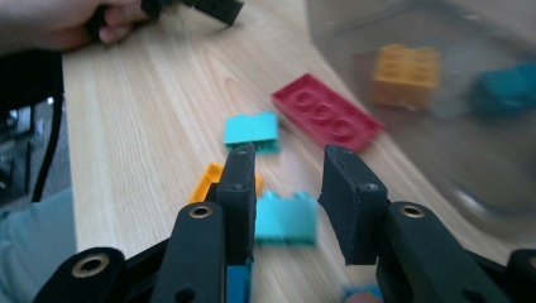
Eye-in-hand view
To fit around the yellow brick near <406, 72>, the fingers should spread 1.3 inches.
